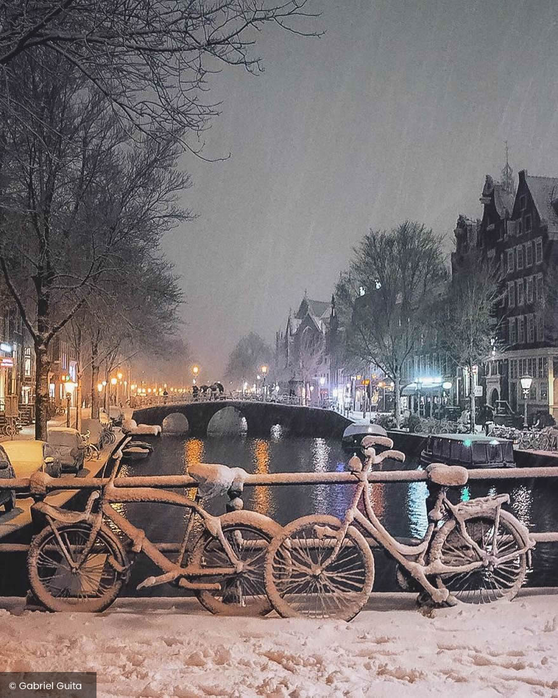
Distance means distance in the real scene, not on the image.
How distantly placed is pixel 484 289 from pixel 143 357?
115 feet

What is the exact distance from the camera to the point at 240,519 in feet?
16.6

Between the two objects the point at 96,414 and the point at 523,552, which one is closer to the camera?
the point at 523,552

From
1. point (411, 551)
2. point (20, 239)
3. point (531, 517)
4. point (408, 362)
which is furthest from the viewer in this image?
point (408, 362)

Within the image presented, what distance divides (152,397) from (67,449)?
47.8 meters

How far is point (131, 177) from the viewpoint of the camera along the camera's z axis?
2497 centimetres

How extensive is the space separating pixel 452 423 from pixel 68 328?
808 inches

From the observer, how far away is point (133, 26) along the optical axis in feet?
21.8

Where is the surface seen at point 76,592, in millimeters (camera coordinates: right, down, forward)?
(-1486, 1789, 5449)

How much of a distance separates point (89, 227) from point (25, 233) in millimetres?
2153

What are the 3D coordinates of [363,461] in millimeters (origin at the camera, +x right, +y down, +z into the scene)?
(604, 803, 5309)

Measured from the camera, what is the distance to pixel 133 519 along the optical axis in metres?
16.9

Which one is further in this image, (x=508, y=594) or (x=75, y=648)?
(x=508, y=594)

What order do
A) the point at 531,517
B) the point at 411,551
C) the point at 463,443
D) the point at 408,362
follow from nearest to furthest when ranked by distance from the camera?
the point at 411,551 < the point at 531,517 < the point at 463,443 < the point at 408,362

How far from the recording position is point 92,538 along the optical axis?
5238 mm

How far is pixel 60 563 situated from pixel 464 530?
2892 mm

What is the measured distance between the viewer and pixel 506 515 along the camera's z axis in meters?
5.31

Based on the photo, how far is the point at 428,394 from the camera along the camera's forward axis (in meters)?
61.5

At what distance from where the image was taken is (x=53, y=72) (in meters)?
7.42

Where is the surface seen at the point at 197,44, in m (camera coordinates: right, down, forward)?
(-0.74, -2.79, 6.79)

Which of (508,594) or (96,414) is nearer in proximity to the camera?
(508,594)

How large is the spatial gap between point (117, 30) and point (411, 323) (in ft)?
129

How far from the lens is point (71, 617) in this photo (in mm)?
4934
